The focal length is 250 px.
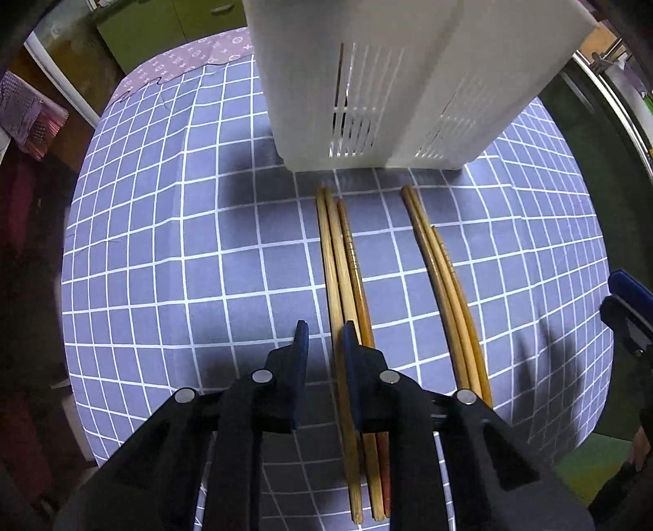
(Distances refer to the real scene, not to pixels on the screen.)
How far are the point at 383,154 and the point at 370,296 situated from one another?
85 millimetres

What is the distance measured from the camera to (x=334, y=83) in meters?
0.08

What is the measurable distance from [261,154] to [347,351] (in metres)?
0.14

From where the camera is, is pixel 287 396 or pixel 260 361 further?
pixel 260 361

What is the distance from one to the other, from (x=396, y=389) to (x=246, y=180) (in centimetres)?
14.7

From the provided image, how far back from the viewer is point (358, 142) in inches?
4.90

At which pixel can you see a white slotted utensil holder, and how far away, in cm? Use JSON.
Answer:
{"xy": [391, 82], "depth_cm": 8.0}

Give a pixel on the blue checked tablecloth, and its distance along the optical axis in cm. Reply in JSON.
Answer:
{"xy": [183, 244], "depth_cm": 14.4}

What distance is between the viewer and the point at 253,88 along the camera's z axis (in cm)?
17.1

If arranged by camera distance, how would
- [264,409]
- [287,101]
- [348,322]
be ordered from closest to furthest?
[264,409] → [287,101] → [348,322]

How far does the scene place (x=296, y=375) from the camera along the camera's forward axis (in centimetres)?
8.3

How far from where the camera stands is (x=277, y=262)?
0.14 m

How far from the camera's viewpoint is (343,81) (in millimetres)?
80

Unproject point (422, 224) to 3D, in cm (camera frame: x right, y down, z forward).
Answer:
(6.2, -2.7, 14.9)

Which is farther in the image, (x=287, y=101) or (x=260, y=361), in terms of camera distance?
(x=260, y=361)

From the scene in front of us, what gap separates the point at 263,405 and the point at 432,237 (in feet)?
0.44

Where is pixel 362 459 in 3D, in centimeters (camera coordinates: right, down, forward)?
(2.4, 11.9, 12.1)

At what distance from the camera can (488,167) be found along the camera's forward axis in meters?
0.16

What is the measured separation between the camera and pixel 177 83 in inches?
6.87
